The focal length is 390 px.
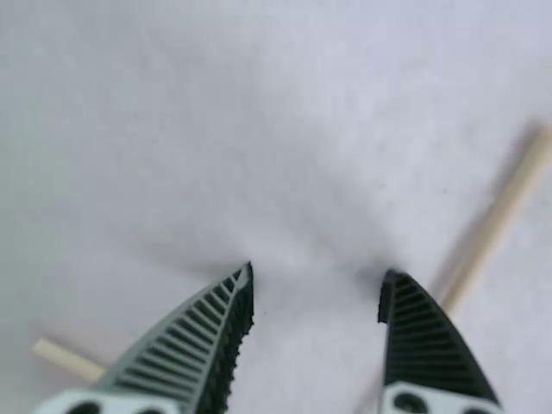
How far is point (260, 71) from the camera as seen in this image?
0.379 ft

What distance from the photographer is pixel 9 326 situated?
149 millimetres

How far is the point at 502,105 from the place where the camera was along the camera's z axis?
0.390 ft

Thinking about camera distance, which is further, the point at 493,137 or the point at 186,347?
the point at 493,137

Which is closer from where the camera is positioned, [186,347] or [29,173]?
[186,347]

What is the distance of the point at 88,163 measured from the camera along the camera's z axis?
4.96 inches

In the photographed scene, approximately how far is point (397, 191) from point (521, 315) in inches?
2.81

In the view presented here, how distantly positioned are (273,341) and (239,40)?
109 mm

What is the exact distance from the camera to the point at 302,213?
13.2 centimetres

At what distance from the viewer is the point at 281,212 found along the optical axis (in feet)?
0.433

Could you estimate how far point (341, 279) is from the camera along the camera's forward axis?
14.2 cm

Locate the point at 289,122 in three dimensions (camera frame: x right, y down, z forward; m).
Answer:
(0.004, -0.026, 0.120)

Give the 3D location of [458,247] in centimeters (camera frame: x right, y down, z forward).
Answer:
(6.4, 1.4, 13.7)

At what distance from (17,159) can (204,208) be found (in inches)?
2.39

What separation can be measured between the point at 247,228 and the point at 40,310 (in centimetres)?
8.6

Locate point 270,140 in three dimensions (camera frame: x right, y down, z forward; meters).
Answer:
(-0.002, -0.021, 0.122)

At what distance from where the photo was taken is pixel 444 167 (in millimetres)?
126

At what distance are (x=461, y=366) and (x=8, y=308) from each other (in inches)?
6.06

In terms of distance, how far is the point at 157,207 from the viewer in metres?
0.131

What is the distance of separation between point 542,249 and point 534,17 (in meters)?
0.076

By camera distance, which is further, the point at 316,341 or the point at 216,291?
the point at 316,341
